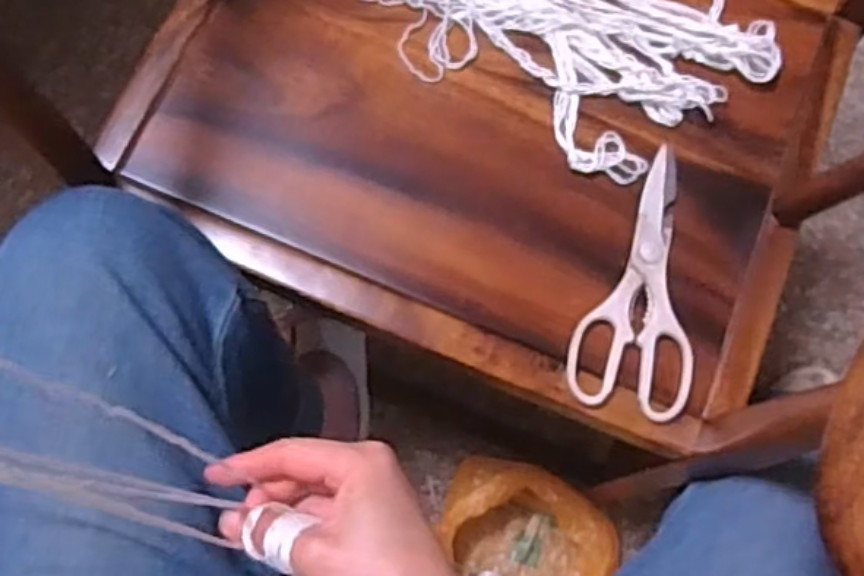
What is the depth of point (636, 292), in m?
0.604
